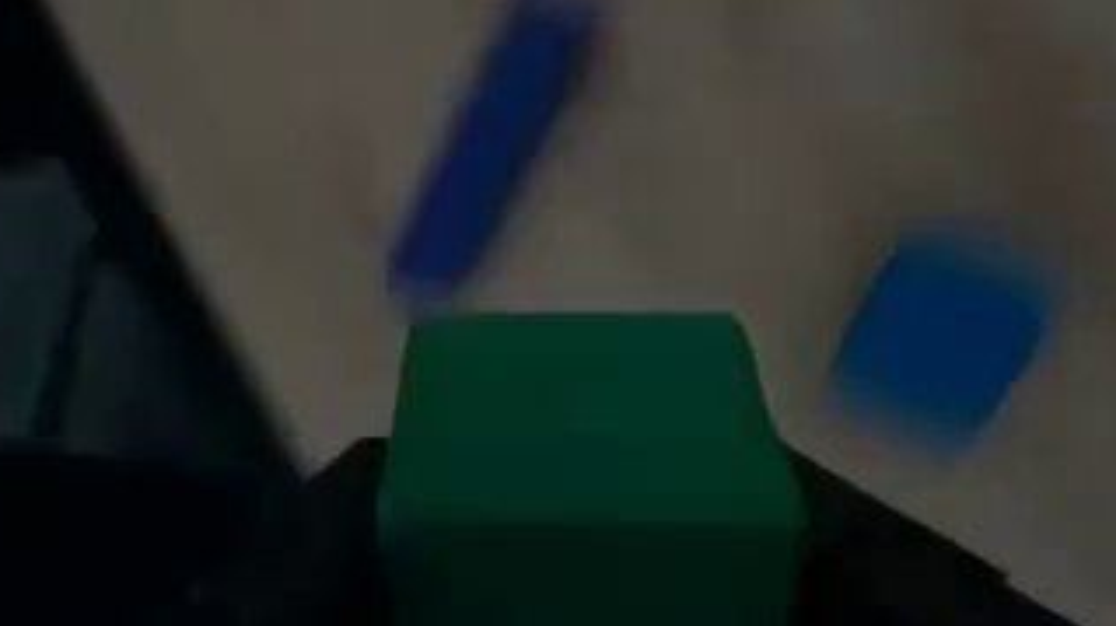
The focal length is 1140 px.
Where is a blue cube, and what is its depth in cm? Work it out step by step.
Pixel: (942, 330)
Opposite edges: (862, 294), (1019, 378)
Size in pixels = sqrt((1019 - 862)^2 + (378 - 294)^2) = 178 px
Physical size ≈ 3.0 cm
Distance = focal length * physical size / size in pixels = 1140 * 3.0 / 178 = 19.2 cm
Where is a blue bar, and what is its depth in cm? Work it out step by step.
Pixel: (495, 148)
Opposite edges: (448, 124), (533, 165)
Size in pixels = sqrt((533 - 448)^2 + (165 - 124)^2) = 94 px
Physical size ≈ 2.0 cm
Distance = focal length * physical size / size in pixels = 1140 * 2.0 / 94 = 24.3 cm
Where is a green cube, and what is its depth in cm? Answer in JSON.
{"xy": [589, 543], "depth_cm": 8.2}
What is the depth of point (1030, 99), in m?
0.220
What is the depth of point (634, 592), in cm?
8.3
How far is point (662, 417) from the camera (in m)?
0.092
